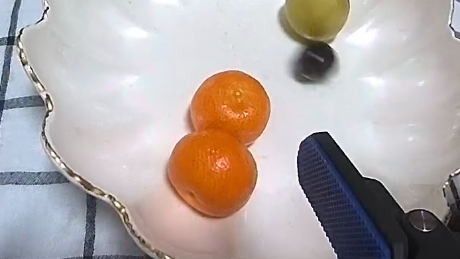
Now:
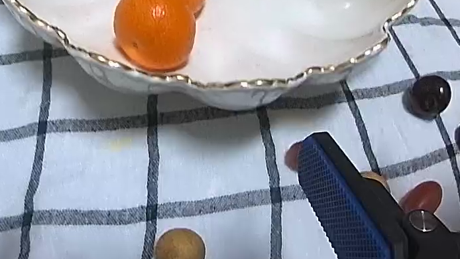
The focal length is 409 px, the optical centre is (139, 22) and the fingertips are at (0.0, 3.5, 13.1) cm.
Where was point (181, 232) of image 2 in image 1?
out of view
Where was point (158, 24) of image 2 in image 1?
[217, 177]
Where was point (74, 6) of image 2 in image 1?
[121, 124]
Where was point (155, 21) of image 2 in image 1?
[214, 175]
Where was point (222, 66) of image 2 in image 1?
[280, 205]
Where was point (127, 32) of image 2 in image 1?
[183, 182]
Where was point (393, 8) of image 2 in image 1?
[458, 157]
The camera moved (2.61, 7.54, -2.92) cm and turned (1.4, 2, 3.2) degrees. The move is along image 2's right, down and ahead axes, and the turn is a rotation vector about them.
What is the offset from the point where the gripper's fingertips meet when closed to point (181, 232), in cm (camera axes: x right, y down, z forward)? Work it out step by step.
Match in image 1: out of view, so can't triangulate
Estimated depth: about 15.7 cm
Right of the camera: about 1.8 cm
Down from the camera: about 8.9 cm
Offset = (right, down, depth) - fingertips = (1.8, 8.9, 15.7) - (0.0, 3.5, 13.1) = (1.8, 5.4, 2.6) cm
Would closing now pinch that exact spot? no
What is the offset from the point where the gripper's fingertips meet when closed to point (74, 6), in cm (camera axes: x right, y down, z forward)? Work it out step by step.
Match in image 1: (121, 124)
Lens distortion: small
Without the rotation = (121, 124) rotated by (-1.4, -2, -3.2) degrees = (113, 136)
Disparity in y = 136 - 6 = 130 px
Pixels from centre = 136 - 22 = 114 px
Depth = (focal length * move down - pixels from centre * move ahead) / disparity = (409 * 7.54 - 114 * (-2.92)) / 130 = (3083.86 - (-332.88)) / 130 = 3416.74 / 130 = 26.3 cm
Right of the camera = (x - centre x) * depth / focal length = (74 - 139) * 26.3 / 409 = -4.2 cm
Down from the camera = (y - centre y) * depth / focal length = (6 - 22) * 26.3 / 409 = -1.0 cm
Offset = (right, down, depth) - fingertips = (-4.2, -1.0, 26.3) - (0.0, 3.5, 13.1) = (-4.2, -4.5, 13.2) cm
Would closing now pinch that exact spot? no
